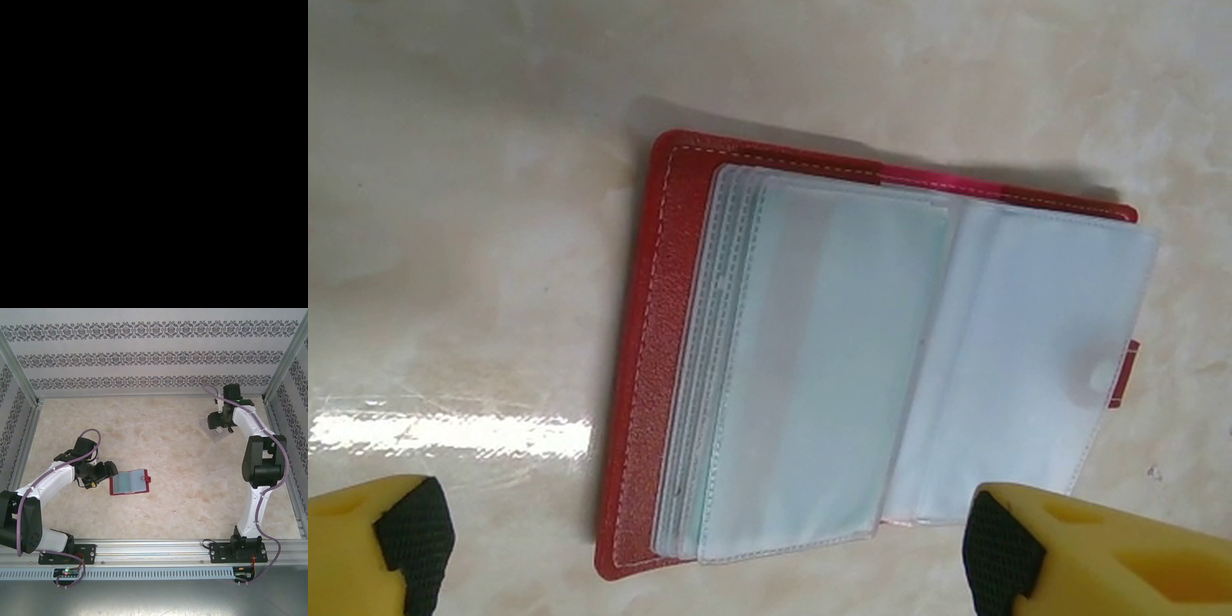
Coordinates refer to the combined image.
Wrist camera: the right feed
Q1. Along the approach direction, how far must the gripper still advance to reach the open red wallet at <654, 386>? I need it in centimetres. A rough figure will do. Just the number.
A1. 5

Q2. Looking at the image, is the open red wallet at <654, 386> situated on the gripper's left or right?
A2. left

